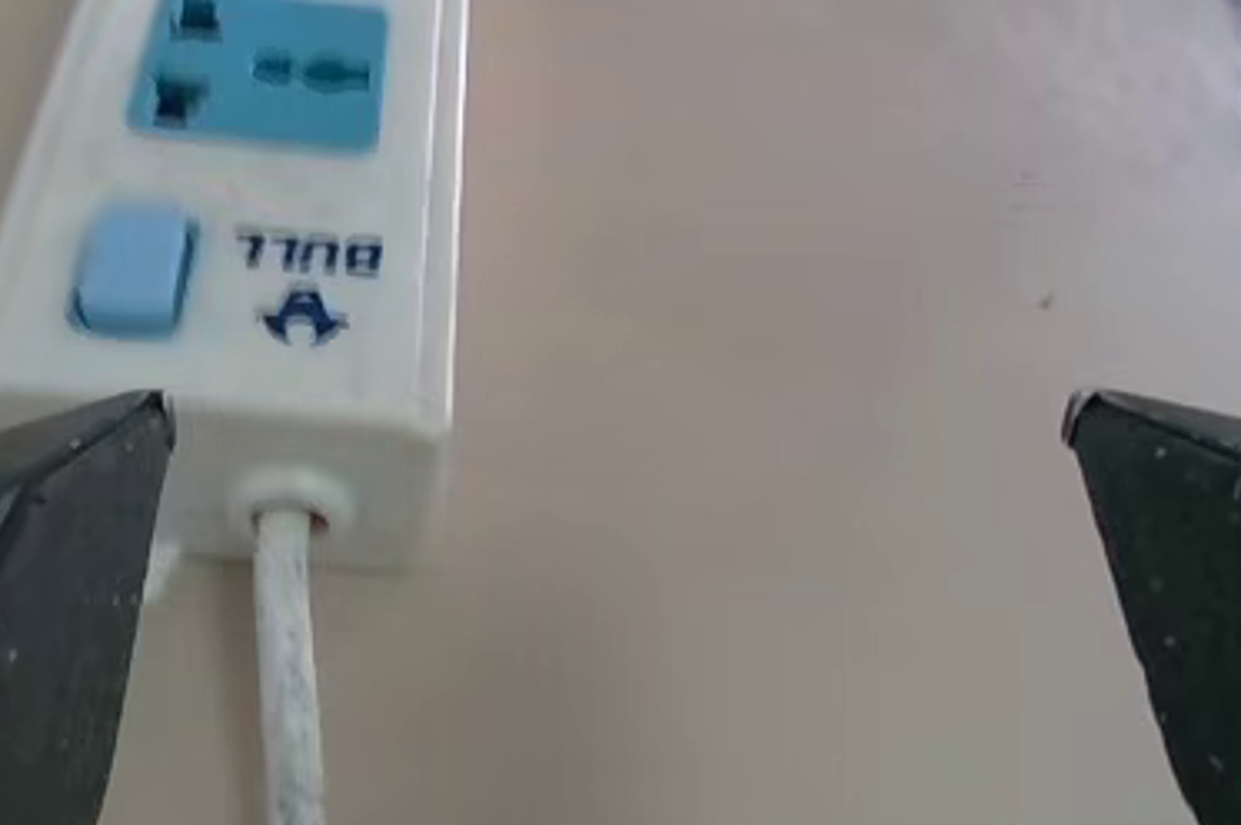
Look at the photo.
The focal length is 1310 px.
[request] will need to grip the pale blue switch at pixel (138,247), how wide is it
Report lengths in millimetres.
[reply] Just about 12 mm.
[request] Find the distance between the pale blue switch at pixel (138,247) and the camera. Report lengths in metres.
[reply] Looks like 0.153 m.
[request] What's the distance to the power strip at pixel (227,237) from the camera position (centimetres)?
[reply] It's about 15.9 cm away.
